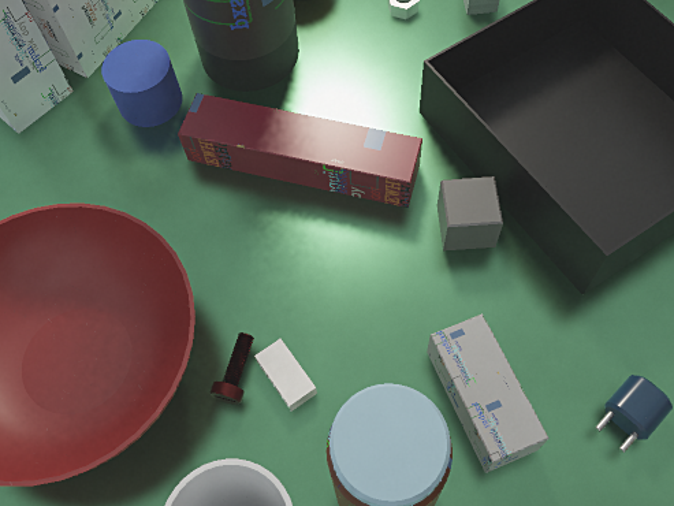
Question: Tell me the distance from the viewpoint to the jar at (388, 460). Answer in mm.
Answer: 373 millimetres

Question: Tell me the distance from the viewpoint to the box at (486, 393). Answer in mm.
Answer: 481 millimetres

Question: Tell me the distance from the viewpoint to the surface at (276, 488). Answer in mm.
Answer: 394 millimetres

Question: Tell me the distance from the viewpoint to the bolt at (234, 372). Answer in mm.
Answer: 514 millimetres

